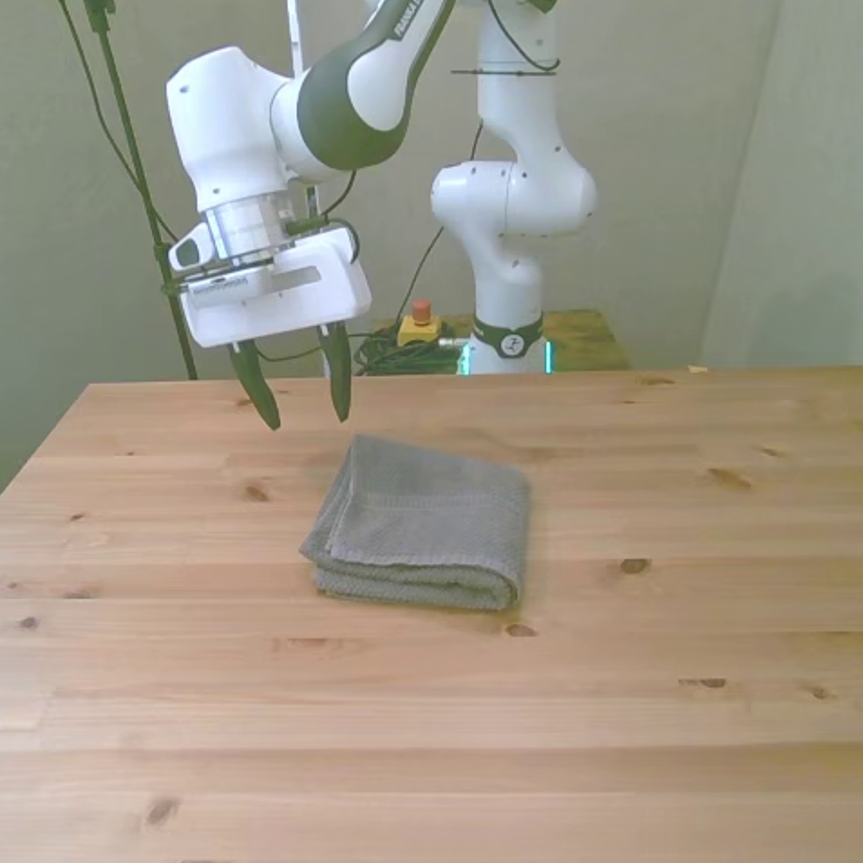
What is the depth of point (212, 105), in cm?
61.1
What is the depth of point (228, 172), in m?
0.630
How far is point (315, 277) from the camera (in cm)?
65.7
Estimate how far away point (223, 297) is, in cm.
70.5
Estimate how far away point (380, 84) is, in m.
0.608
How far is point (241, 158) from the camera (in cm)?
62.9
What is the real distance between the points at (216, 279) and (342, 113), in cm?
20.4
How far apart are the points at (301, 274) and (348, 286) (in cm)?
5.0
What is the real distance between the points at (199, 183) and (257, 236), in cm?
7.0
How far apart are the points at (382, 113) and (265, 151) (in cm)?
11.4
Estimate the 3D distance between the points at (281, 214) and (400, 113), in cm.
13.9
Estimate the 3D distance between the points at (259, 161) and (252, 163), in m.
0.008
